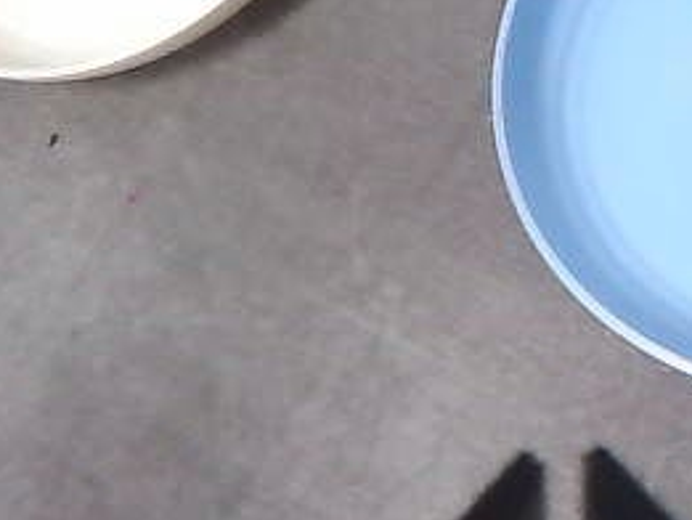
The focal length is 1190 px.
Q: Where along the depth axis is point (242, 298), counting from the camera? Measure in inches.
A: Roughly 15.5 inches.
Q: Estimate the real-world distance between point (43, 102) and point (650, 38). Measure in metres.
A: Best guess: 0.224 metres.
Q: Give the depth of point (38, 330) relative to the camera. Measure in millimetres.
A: Roughly 421 millimetres.
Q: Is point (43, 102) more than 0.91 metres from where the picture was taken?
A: No
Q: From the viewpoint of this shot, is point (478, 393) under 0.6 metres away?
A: Yes
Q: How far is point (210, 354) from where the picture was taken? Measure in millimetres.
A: Depth: 391 millimetres.
